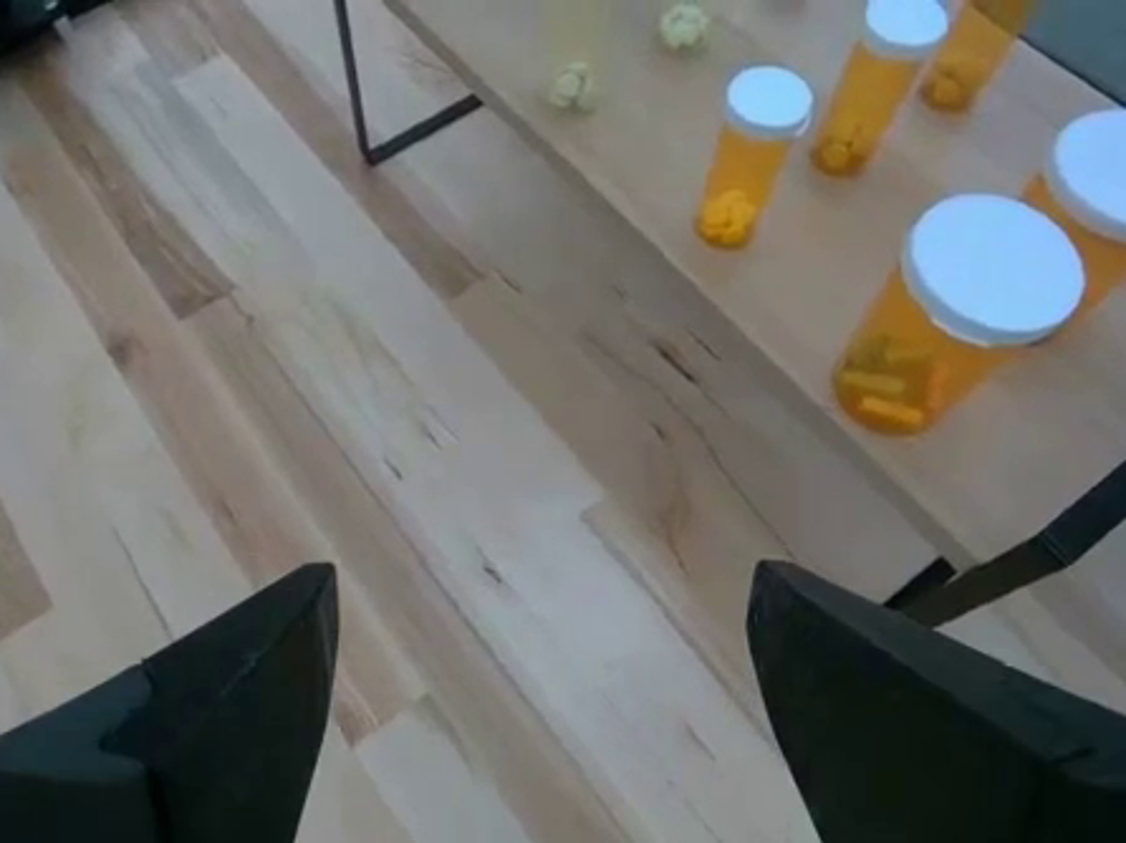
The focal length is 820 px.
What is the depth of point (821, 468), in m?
0.427
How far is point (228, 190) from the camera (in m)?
0.521
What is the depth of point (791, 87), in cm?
25.4
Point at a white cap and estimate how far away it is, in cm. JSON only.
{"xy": [993, 268], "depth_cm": 21.6}
